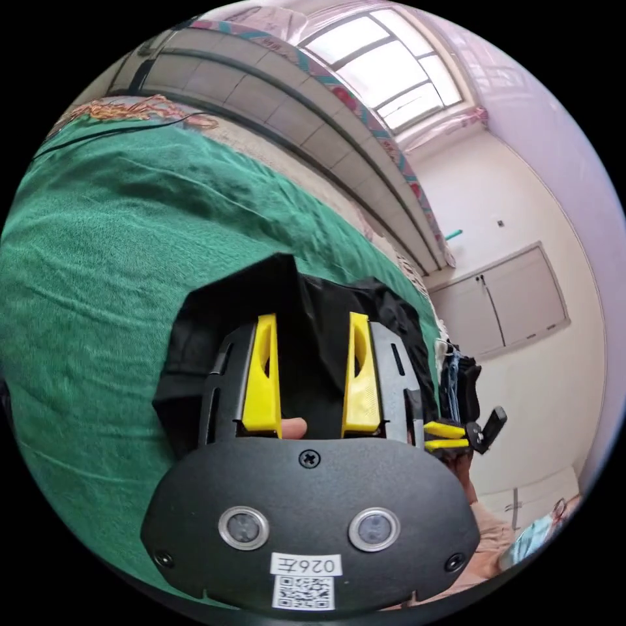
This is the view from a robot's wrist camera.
What's the 3D distance pixel (311,181) to pixel (403,282)?
Options: 60cm | 38cm | 152cm | 96cm
60cm
Distance of pixel (311,181) from the lens?
Options: 32cm | 159cm | 93cm | 55cm
55cm
How far off is pixel (439,370) from pixel (164,282)?
Options: 119cm | 70cm | 343cm | 202cm
119cm
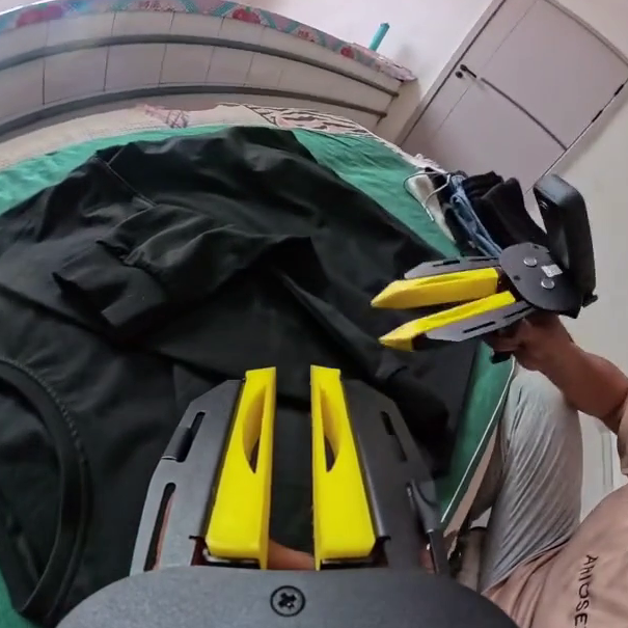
What's the 3D distance pixel (146,459) to pixel (216,227)?
Options: 63cm | 31cm
31cm
Distance of pixel (326,560) from the lens in centimeters? No need to be exact.
5cm
How far off is pixel (326,560) from pixel (335,192)?
Options: 16cm | 31cm | 61cm | 121cm
61cm
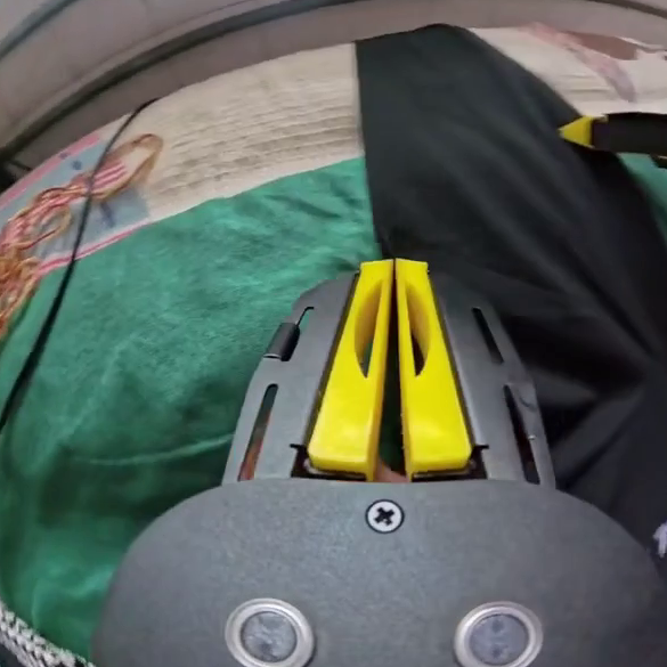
What's the 3D distance pixel (334,205) to pixel (564,356)?
Options: 105cm | 223cm | 50cm | 24cm
24cm
Distance of pixel (203,444) from the lens?
Options: 15cm | 23cm | 34cm
23cm
How far off is pixel (641,315) from pixel (559,384)?
Options: 3cm | 11cm | 5cm
11cm
